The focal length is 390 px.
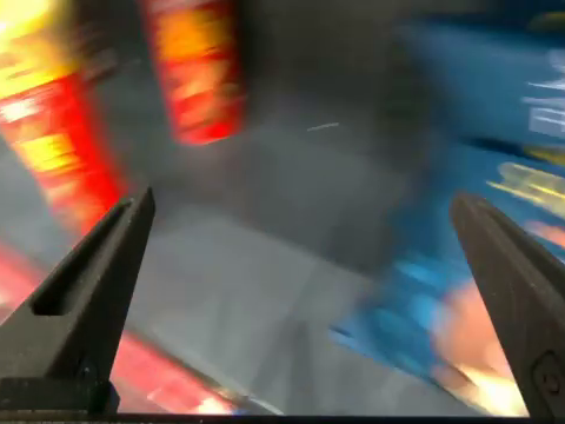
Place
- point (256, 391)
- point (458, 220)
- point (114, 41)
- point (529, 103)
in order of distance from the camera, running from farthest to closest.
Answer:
1. point (114, 41)
2. point (256, 391)
3. point (529, 103)
4. point (458, 220)

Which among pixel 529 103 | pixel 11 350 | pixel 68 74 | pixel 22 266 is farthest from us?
pixel 22 266

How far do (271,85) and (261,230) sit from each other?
174mm

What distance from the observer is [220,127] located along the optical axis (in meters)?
0.445

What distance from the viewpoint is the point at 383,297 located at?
314mm

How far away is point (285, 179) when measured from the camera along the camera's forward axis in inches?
15.99

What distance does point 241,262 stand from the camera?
0.344 meters

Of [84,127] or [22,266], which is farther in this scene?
[22,266]

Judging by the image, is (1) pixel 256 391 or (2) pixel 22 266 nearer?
(1) pixel 256 391

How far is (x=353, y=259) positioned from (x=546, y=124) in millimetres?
178

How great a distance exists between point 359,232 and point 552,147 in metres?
0.174

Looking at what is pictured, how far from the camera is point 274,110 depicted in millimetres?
440

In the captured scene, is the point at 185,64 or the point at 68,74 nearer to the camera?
the point at 68,74

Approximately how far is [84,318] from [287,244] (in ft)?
0.924

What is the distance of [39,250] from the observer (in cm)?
36.9

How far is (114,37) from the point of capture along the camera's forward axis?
0.539m

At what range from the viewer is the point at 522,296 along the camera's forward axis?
0.285 feet

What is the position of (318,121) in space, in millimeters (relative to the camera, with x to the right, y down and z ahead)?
(40, -101, 433)

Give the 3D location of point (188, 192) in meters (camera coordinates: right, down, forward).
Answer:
(-0.099, -0.020, 0.403)

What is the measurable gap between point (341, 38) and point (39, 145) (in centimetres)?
27.2

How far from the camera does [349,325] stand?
11.76 inches

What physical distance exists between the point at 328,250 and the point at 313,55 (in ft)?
0.650

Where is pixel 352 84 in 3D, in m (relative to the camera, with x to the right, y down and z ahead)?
(0.070, -0.129, 0.386)
